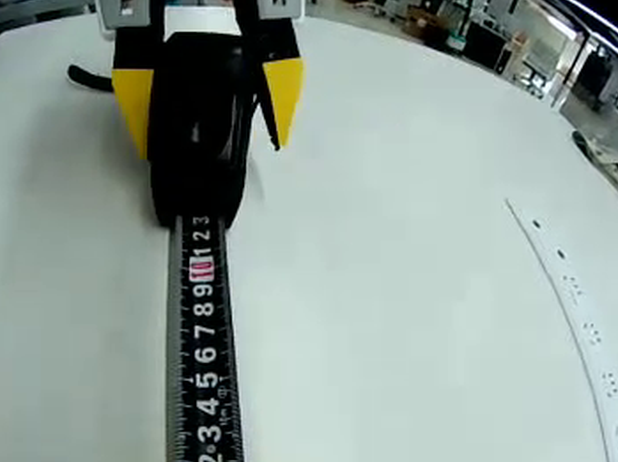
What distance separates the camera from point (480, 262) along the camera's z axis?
232mm

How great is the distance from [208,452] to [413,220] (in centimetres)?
18.5

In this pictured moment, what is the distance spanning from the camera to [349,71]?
1.314 feet

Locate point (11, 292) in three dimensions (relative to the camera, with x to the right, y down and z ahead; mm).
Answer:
(-136, 23, 132)

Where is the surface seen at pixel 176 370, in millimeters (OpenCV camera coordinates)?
(-47, 50, 122)

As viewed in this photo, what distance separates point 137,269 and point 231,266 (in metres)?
0.044

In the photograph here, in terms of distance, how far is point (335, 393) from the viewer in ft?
0.477

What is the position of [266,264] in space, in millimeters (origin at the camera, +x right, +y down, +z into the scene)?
(-21, 16, 181)

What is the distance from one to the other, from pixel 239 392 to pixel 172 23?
1.555 ft

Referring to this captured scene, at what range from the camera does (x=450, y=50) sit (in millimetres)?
3959

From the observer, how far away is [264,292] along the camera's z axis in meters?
0.169

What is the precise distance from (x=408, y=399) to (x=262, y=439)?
69mm

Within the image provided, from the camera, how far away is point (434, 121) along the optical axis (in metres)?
0.369

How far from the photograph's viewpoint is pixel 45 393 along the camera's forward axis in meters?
0.109

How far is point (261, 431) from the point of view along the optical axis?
0.414 feet

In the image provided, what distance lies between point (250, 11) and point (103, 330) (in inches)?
6.47

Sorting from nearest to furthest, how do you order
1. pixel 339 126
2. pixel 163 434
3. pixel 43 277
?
pixel 163 434
pixel 43 277
pixel 339 126

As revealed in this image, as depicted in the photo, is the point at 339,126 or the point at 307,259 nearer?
the point at 307,259

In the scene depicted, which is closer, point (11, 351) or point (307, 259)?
point (11, 351)

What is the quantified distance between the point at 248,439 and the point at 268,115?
0.494 feet

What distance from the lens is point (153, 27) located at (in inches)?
5.88

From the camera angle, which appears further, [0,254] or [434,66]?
[434,66]

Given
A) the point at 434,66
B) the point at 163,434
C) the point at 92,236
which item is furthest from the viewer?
the point at 434,66
